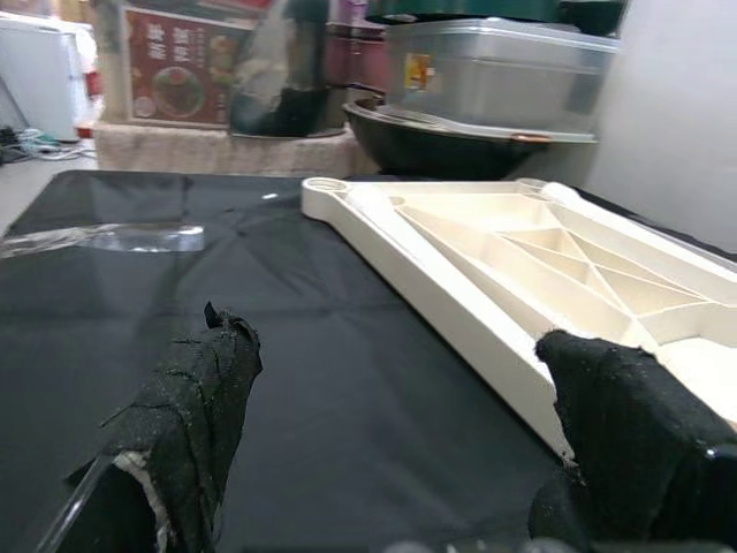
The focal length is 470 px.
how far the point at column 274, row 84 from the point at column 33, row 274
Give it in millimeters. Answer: 630
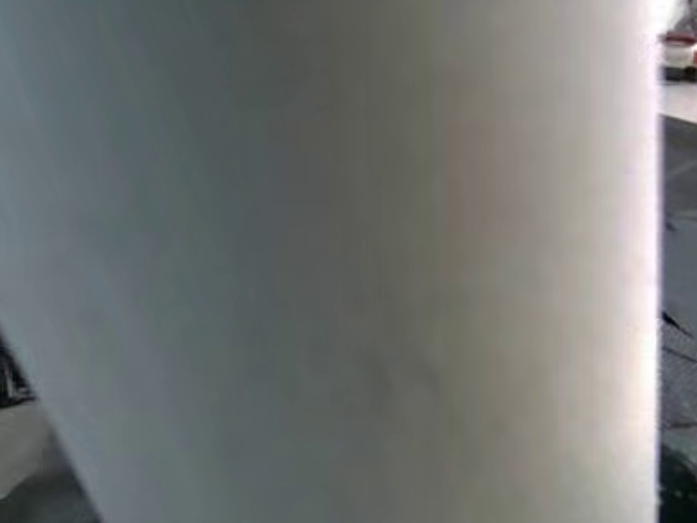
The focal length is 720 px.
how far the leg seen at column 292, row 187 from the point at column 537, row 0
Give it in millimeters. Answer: 19
